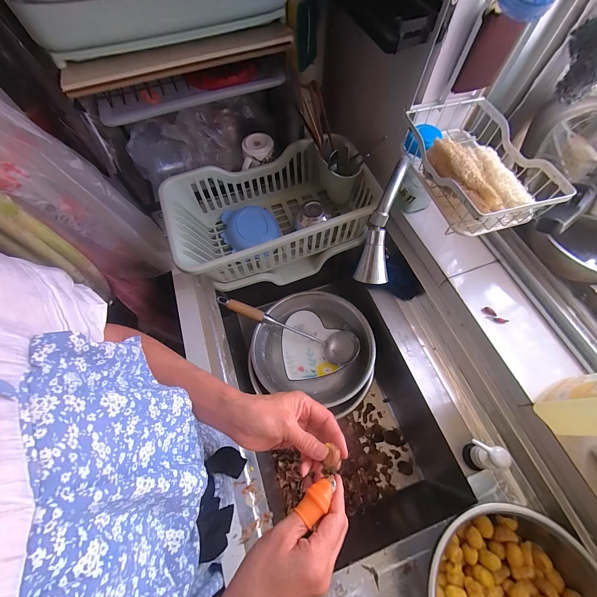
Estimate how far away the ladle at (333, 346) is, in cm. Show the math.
Endpoints: (220, 303), (359, 343)
Real size ≈ 35.7 cm
Size in the image = √((359 - 220)² + (343 - 303)²) = 145 px
Focal length ≈ 270 px
Distance = focal length × real size / size in the image = 270 × 35.7 / 145 = 66.5 cm
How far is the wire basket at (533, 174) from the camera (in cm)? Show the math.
Endpoints: (448, 99), (523, 224)
Real size ≈ 24.1 cm
Size in the image = √((523 - 448)² + (224 - 99)²) = 146 px
Distance = focal length × real size / size in the image = 270 × 24.1 / 146 = 44.6 cm
